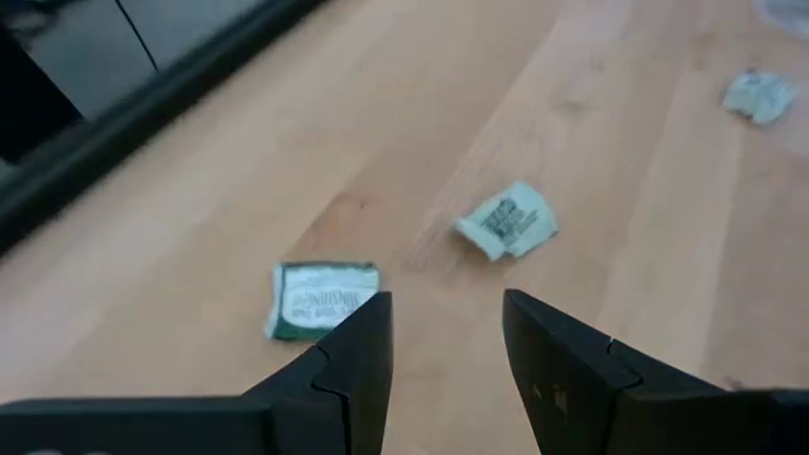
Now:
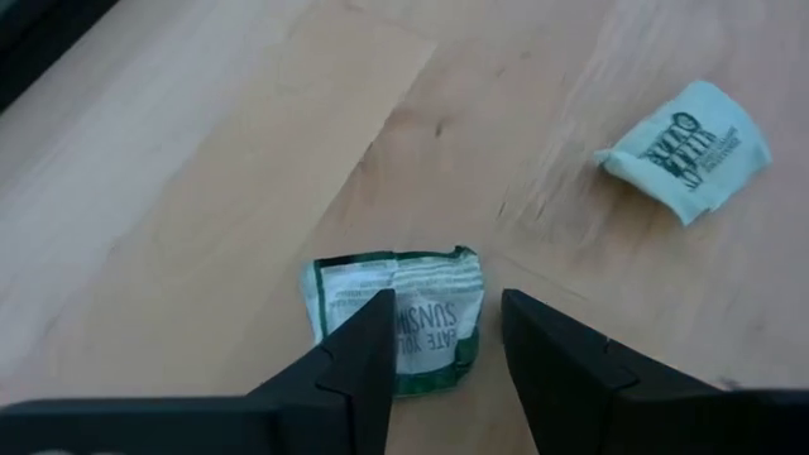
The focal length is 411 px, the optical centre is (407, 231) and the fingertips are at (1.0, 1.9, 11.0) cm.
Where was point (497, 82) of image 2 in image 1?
[400, 180]
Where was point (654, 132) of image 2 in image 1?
[489, 210]
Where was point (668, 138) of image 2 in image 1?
[496, 214]
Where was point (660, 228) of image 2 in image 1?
[490, 268]
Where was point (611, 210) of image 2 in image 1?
[461, 257]
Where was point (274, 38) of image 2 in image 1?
[271, 148]
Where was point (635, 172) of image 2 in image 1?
[470, 232]
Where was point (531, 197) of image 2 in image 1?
[412, 247]
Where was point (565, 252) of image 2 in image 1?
[432, 278]
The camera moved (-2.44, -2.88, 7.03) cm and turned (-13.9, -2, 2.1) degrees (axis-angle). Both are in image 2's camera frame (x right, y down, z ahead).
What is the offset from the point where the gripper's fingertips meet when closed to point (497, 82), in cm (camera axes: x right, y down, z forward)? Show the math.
Same point in image 1: (400, 180)
Lens distortion: small
Corrected for the turn = (400, 180) rotated by (13.9, 2, -2.1) degrees = (411, 74)
Disparity in x = 411 - 497 = -86 px
Pixels from centre = 411 - 407 = 4 px
Depth = (focal length × move right - pixels from centre × move ahead) / disparity = (411 × (-2.44) - 4 × 7.03) / (-86) = (-1002.84 - 28.12) / (-86) = -1030.96 / (-86) = 12.0 cm
Right of the camera = (x - centre x) × depth / focal length = (497 - 407) × 12.0 / 411 = 2.6 cm
Down from the camera = (y - centre y) × depth / focal length = (82 - 231) × 12.0 / 411 = -4.4 cm
From the fingertips = (right, down, depth) - fingertips = (2.6, -4.4, 12.0) - (1.0, 1.9, 11.0) = (1.6, -6.3, 1.0) cm
Would closing now pinch that exact spot? no
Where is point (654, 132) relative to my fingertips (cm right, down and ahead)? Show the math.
Same point in image 1: (489, 210)
Lens distortion: small
Corrected for the turn = (489, 210) rotated by (13.9, 2, -2.1) degrees = (505, 103)
Disparity in x = 505 - 654 = -149 px
Pixels from centre = 505 - 407 = 98 px
Depth = (focal length × move right - pixels from centre × move ahead) / disparity = (411 × (-2.44) - 98 × 7.03) / (-149) = (-1002.84 - 688.94) / (-149) = -1691.78 / (-149) = 11.4 cm
Right of the camera = (x - centre x) × depth / focal length = (654 - 407) × 11.4 / 411 = 6.9 cm
Down from the camera = (y - centre y) × depth / focal length = (132 - 231) × 11.4 / 411 = -2.7 cm
From the fingertips = (right, down, depth) - fingertips = (6.9, -2.7, 11.4) - (1.0, 1.9, 11.0) = (5.9, -4.6, 0.4) cm
Would closing now pinch that exact spot? no
